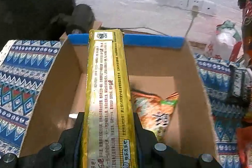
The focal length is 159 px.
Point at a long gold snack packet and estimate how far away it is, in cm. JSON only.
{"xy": [108, 103], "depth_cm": 10.2}
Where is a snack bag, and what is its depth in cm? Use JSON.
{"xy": [155, 111], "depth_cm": 23.5}
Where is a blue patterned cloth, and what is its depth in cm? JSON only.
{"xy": [4, 98], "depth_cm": 33.9}
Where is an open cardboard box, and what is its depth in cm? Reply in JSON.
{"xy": [53, 88], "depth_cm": 24.6}
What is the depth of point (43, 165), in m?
0.062
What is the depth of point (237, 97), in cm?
27.5
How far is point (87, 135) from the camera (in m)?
0.088
